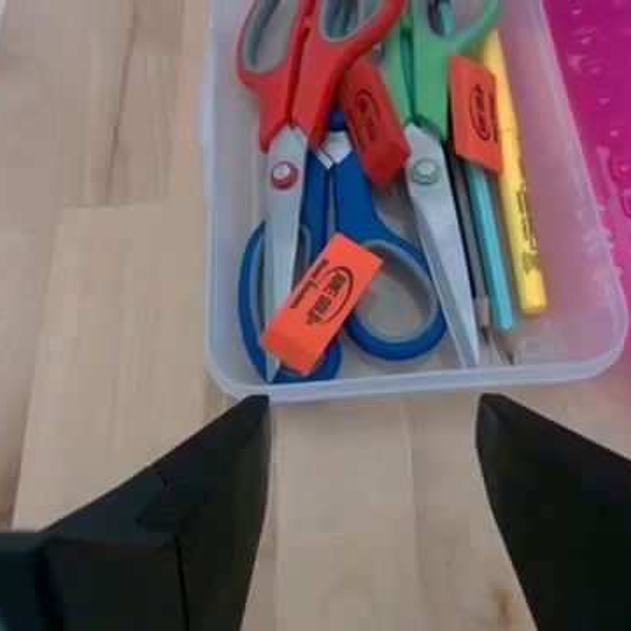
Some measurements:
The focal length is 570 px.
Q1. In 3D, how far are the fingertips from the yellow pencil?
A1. 5.8 in

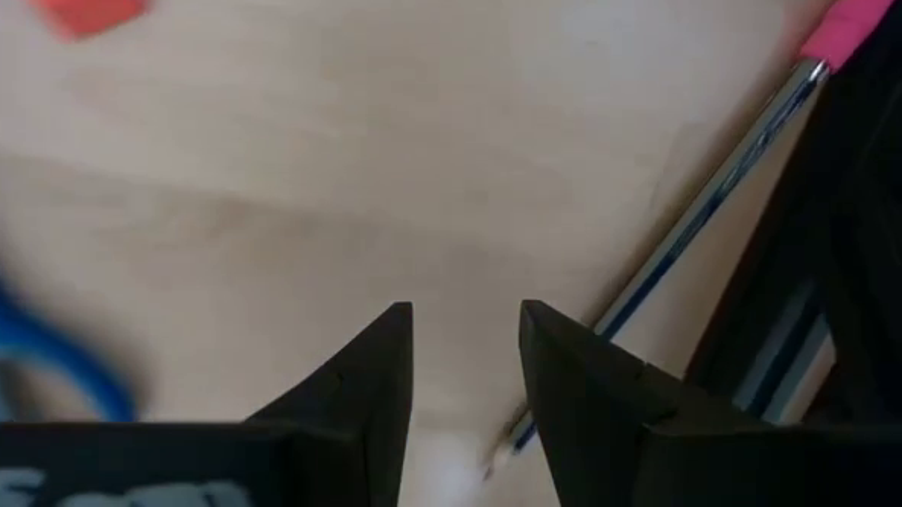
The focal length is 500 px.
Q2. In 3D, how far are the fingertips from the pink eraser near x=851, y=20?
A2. 4.9 in

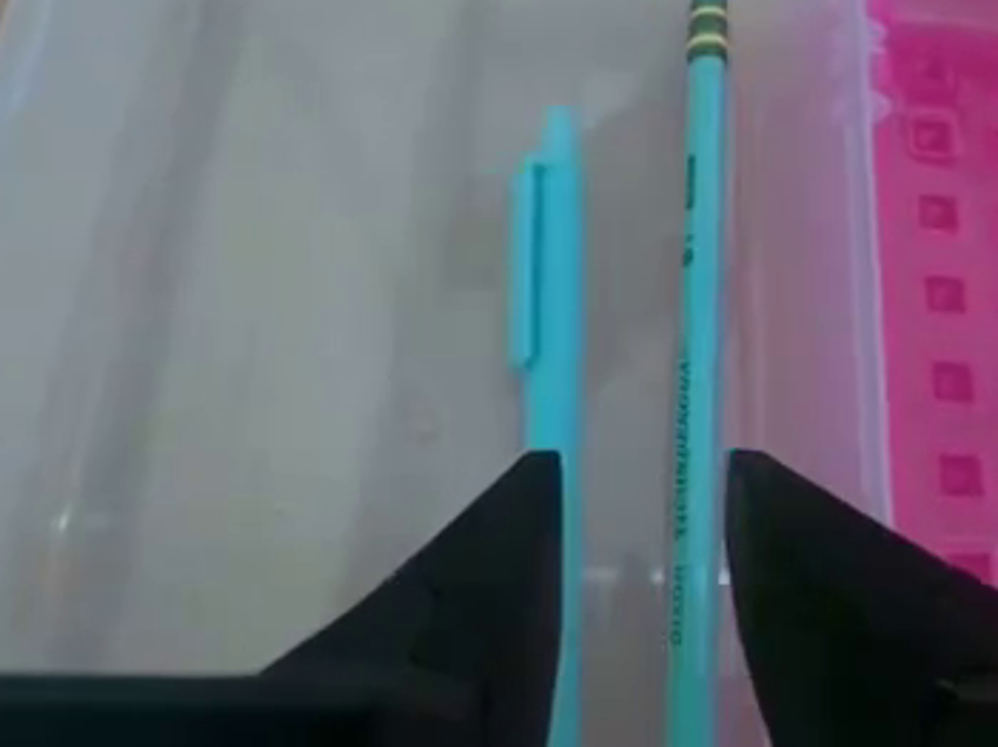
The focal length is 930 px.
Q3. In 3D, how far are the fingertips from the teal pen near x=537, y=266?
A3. 2.4 in

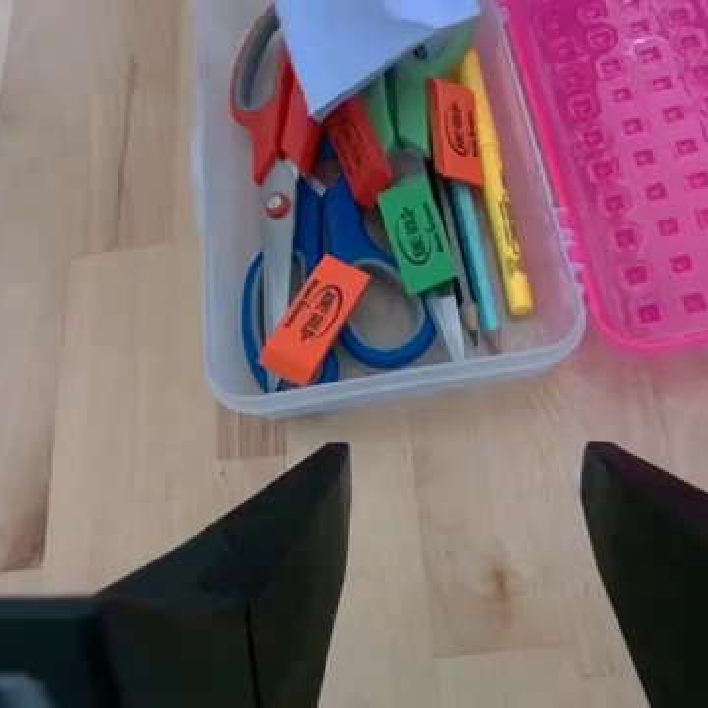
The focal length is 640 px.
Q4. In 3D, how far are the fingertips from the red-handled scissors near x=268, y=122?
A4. 8.4 in

